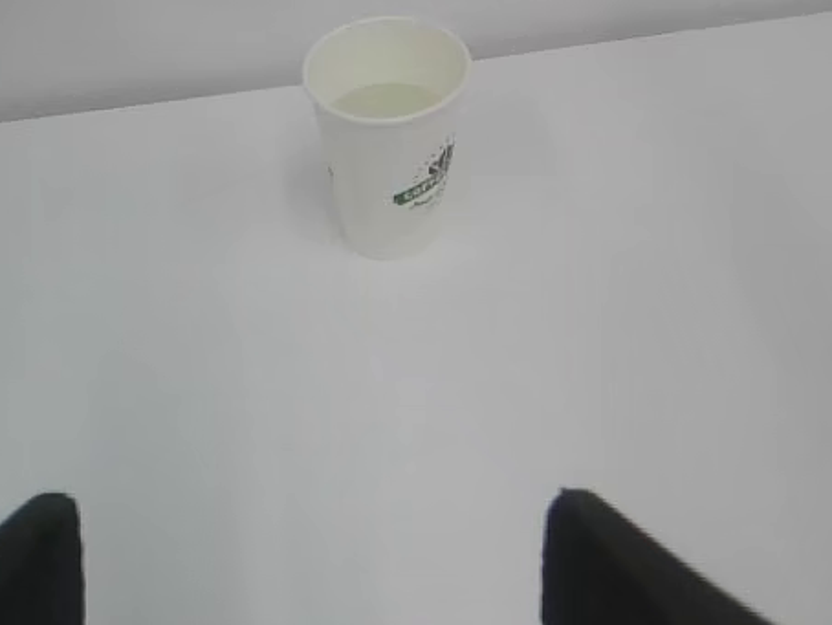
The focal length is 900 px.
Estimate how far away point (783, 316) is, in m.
0.481
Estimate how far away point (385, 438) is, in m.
0.459
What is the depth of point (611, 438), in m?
0.447
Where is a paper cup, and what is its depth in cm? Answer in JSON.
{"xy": [389, 138], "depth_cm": 44.7}
